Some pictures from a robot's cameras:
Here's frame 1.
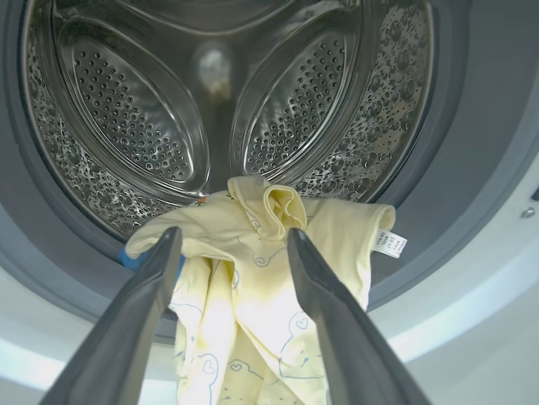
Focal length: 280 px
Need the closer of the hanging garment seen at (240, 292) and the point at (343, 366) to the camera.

the point at (343, 366)

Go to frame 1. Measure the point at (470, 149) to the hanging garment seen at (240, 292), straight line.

19.1 cm

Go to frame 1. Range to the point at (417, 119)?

25.0 cm

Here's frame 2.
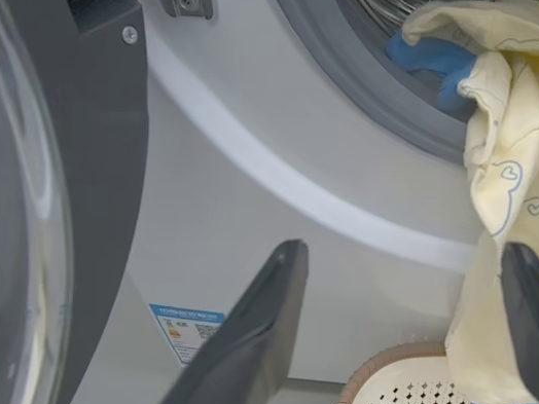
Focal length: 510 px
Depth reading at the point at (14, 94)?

11.7 cm

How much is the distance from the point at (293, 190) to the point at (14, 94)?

21.1 cm

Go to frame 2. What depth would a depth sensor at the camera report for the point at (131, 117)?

25.0 cm

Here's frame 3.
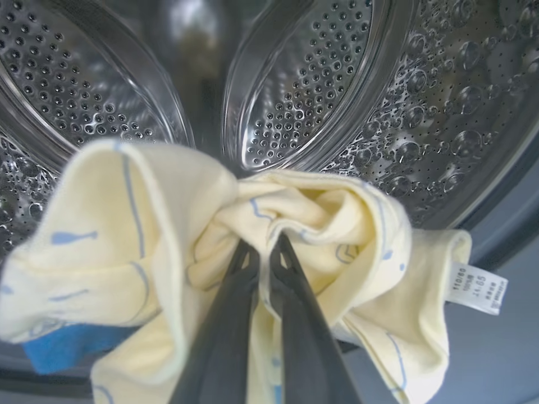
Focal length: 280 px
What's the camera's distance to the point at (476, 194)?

15.9 cm

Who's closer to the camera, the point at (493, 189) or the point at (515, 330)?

the point at (515, 330)

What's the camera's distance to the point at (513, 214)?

14.0 cm

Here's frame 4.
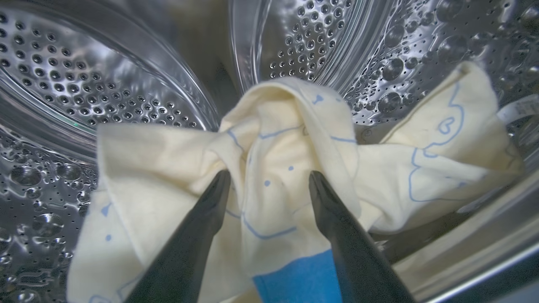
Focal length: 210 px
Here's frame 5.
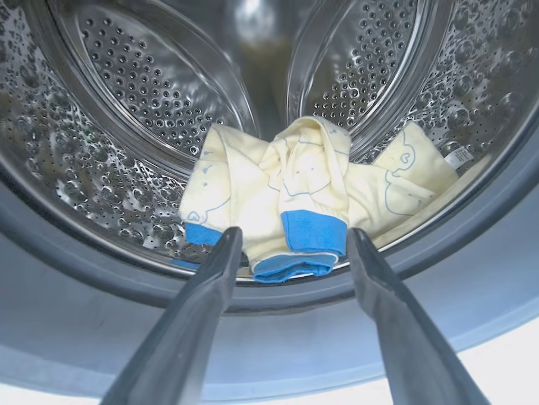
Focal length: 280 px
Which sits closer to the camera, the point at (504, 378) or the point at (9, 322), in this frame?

the point at (9, 322)

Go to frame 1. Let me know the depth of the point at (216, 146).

49.0 cm

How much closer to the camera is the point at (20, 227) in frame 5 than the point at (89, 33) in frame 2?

6.8 cm

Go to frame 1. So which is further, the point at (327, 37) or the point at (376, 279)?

the point at (327, 37)

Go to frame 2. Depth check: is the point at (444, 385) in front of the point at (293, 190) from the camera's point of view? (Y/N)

N

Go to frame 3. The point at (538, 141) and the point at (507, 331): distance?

9.3 cm

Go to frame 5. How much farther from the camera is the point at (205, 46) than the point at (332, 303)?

12.4 cm

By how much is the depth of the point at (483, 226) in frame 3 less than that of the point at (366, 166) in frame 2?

15.5 cm

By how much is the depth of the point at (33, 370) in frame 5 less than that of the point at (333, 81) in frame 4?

15.9 cm

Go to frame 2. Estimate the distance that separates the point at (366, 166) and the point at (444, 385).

23.7 cm

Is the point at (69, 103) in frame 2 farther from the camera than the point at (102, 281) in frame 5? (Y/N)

Y

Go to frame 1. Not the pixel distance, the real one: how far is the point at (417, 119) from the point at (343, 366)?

24.0 cm

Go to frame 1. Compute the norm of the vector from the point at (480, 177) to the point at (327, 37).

32.7 cm

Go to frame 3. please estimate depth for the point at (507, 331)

12.9 cm

